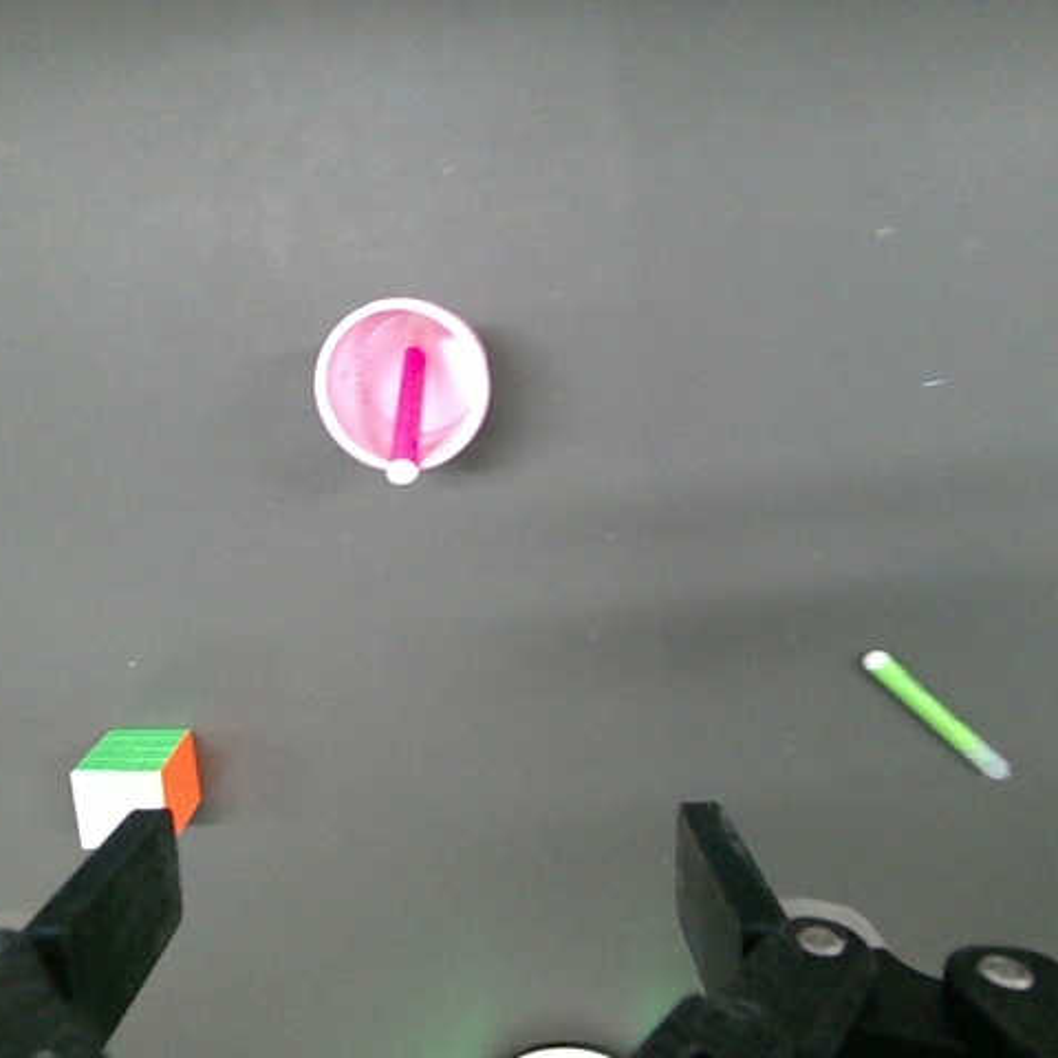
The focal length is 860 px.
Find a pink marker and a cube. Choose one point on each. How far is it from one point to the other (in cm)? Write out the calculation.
Pink marker: at (402, 468), depth ~ 44.2 cm
Cube: at (133, 770), depth ~ 56.4 cm
Gap in the image plane ~ 26.9 cm
Depth gap = 56.4 - 44.2 = 12.2 cm
Straight-line distance = sqrt(gap in the image plane**2 + depth gap**2) = sqrt(26.9**2 + 12.2**2) = 29.5 cm
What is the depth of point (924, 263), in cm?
51.1
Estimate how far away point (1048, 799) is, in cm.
60.2
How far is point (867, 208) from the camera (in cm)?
50.5
